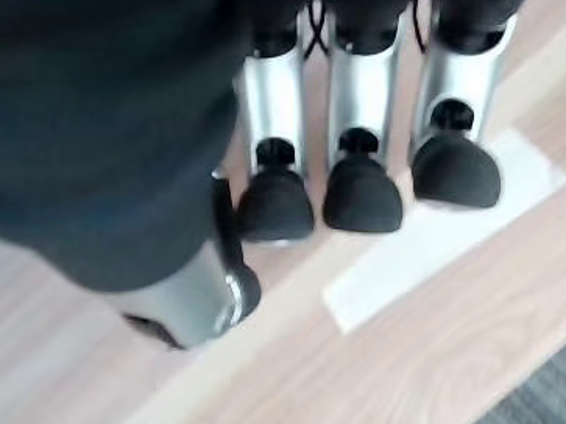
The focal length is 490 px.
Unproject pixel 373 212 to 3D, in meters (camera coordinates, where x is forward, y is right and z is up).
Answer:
(0.129, 0.023, -0.001)

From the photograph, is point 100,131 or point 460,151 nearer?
point 100,131

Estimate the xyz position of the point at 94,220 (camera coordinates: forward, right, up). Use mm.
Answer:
(66, -26, -1)

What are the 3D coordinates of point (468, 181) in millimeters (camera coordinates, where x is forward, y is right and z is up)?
(126, 45, 7)

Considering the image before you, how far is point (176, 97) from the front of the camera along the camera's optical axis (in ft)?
0.200

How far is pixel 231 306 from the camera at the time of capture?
4.10 inches

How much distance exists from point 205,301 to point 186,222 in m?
0.025

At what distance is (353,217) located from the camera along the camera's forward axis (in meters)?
0.129

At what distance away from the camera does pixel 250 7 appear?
74 millimetres

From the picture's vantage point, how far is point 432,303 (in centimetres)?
43.9

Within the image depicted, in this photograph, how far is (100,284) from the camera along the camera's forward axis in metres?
0.081

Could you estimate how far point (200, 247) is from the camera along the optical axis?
8.8 centimetres

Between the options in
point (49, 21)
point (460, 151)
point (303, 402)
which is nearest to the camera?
point (49, 21)

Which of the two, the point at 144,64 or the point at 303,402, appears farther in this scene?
the point at 303,402

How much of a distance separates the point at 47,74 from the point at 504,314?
1.438 feet

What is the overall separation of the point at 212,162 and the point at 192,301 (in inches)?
1.30

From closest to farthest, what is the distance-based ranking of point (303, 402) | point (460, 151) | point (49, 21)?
point (49, 21), point (460, 151), point (303, 402)

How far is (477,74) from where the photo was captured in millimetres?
128

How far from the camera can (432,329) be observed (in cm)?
43.0

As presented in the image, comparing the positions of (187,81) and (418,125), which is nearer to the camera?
(187,81)

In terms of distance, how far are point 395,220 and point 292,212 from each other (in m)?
0.027

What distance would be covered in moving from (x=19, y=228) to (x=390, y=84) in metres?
0.101

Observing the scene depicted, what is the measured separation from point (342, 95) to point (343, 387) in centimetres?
34.9
